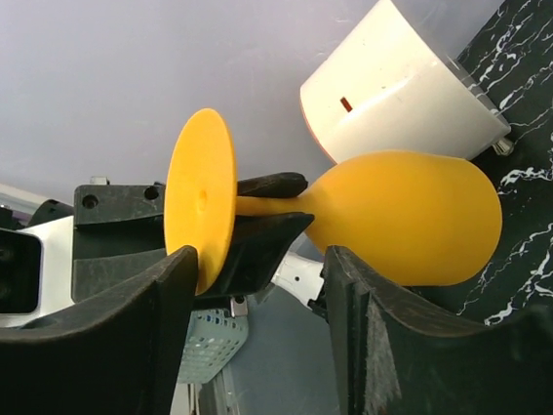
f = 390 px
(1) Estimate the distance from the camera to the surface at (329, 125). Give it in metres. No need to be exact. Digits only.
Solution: 0.48
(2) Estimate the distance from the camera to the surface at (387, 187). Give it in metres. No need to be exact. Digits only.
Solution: 0.18
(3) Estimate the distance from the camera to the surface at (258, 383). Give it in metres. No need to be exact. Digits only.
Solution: 0.82
